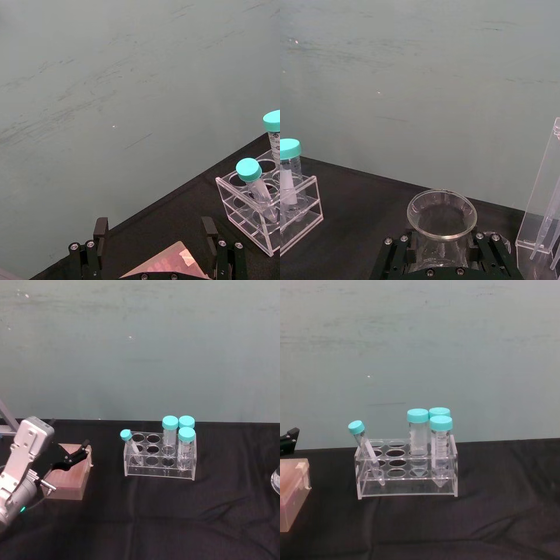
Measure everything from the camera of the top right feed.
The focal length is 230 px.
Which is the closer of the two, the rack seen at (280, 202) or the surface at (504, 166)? For the rack seen at (280, 202) versus the surface at (504, 166), closer to the camera is the rack seen at (280, 202).
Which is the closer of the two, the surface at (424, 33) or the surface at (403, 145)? Between the surface at (403, 145) and the surface at (424, 33), the nearer to the camera turns out to be the surface at (424, 33).
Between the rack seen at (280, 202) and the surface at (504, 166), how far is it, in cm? The real-world distance between the surface at (504, 166) and the rack seen at (280, 202) is approximately 64.8 cm.
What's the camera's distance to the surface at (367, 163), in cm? The surface at (367, 163) appears at a camera distance of 93.6 cm.
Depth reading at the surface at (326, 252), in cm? The z-distance from the camera to the surface at (326, 252) is 29.2 cm.
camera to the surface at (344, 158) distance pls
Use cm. From where the picture was taken, the surface at (344, 158) is about 96.4 cm away.
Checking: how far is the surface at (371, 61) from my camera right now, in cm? Seen from the camera, the surface at (371, 61) lies at a depth of 74.7 cm.
